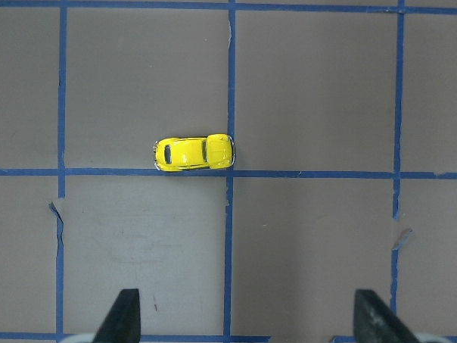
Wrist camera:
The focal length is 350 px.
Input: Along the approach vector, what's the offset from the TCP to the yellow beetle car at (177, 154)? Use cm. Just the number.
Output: 31.1
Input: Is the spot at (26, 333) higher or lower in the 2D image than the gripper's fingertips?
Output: lower
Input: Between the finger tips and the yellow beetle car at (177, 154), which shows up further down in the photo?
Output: the finger tips
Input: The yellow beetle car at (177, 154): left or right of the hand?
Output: left
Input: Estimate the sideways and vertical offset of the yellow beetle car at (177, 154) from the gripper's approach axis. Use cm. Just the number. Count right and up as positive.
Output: (-6.5, 4.7)
